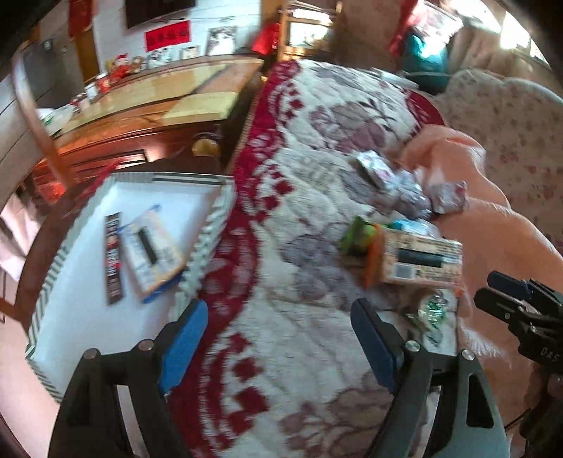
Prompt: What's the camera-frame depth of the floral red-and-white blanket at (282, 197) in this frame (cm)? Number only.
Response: 29.4

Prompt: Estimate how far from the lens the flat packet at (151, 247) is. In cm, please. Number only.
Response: 20.7

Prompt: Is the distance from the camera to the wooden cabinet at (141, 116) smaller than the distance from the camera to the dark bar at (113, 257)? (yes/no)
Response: No

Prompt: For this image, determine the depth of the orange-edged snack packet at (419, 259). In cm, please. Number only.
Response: 19.2

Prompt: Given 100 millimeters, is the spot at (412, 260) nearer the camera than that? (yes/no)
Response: No

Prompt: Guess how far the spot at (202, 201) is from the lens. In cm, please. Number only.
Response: 26.8

